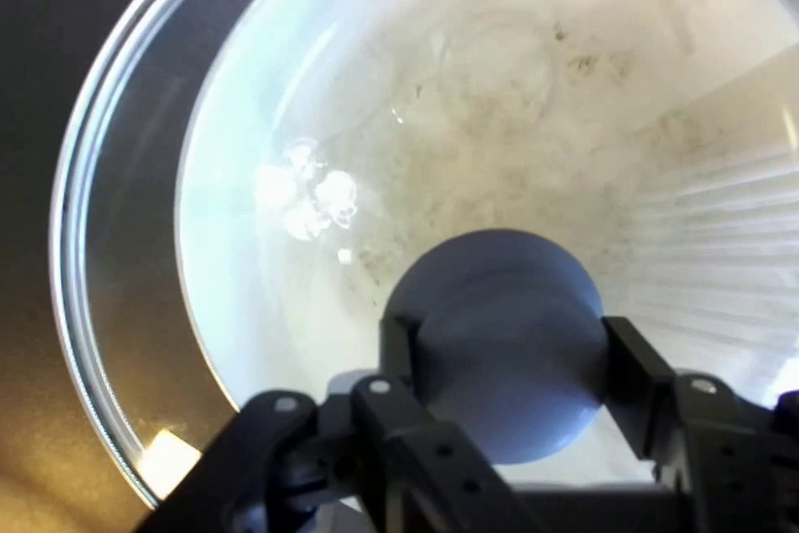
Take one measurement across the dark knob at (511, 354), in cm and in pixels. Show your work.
Actual size ≈ 6.1 cm
Endpoints: (463, 234), (551, 453)
Size in the image = √((551 - 463)² + (453 - 234)²) = 236 px
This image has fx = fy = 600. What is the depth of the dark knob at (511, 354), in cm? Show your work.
Distance from the camera = focal length · actual size / size in the image = 600 · 6.1 / 236 = 15.5 cm
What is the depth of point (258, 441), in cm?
10.5
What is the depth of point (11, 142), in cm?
29.1
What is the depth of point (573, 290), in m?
0.15
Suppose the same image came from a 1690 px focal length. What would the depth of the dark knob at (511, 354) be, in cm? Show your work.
Distance from the camera = focal length · actual size / size in the image = 1690 · 6.1 / 236 = 43.7 cm
